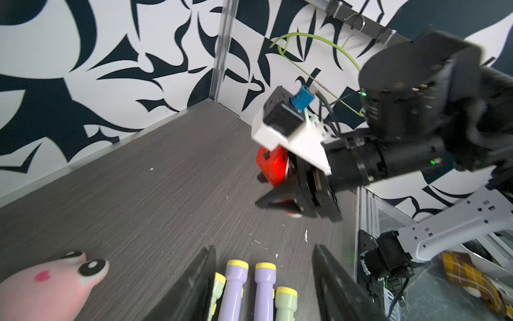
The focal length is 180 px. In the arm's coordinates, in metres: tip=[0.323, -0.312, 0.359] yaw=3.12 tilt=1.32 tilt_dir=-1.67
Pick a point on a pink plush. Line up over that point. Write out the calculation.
Pink plush: at (59, 276)
Where the gripper would land: below the picture
Gap right in the picture ≈ -0.206 m
Gap up in the picture ≈ 0.041 m
Picture right, in the arm's axes = (cos(yaw), sin(yaw)) = (cos(3.12), sin(3.12)) = (-1.000, 0.022)
Picture up, in the arm's axes = (-sin(yaw), cos(yaw)) = (-0.022, -1.000)
Move = gap right × picture right + gap up × picture up = -0.206 × (-1.000, 0.022) + 0.041 × (-0.022, -1.000) = (0.205, -0.046) m
Goal = tip + move = (0.323, -0.312) + (0.205, -0.046) = (0.528, -0.358) m
Length of the move = √(0.205² + (-0.046)²) = 0.210 m
Already lined up (within 0.02 m)? 0.210 ≥ 0.02, so no
